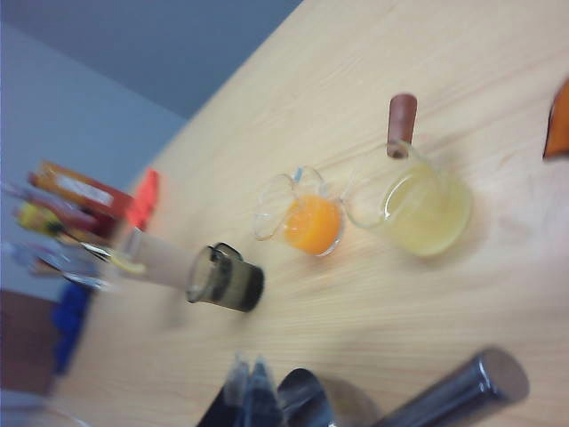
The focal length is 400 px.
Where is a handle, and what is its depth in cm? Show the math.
Location: (404, 102)
Edge pixels: (389, 124), (414, 126)
Apparent span = sqrt((414 - 389)^2 + (126 - 124)^2) = 25 px
Physical span ≈ 1.6 cm
Distance = focal length * physical span / apparent span = 400 * 1.6 / 25 = 25.6 cm
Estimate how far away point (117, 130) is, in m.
2.521
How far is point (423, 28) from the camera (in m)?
0.365
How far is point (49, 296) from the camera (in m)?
2.123
